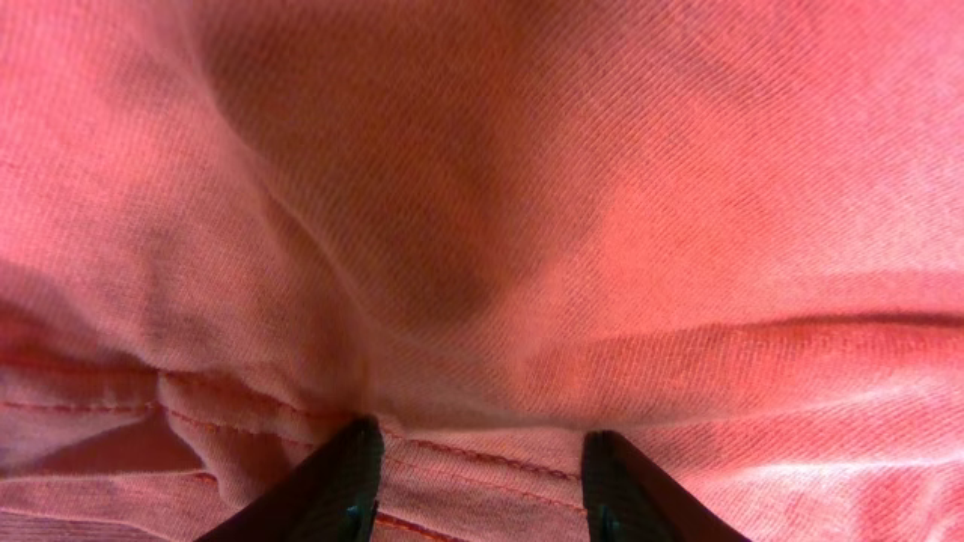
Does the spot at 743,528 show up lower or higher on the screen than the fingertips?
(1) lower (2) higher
(1) lower
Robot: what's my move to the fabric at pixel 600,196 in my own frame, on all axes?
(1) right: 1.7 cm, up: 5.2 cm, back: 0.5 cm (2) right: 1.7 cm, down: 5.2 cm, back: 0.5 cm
(1) right: 1.7 cm, up: 5.2 cm, back: 0.5 cm
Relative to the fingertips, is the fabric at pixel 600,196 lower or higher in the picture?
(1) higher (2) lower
(1) higher
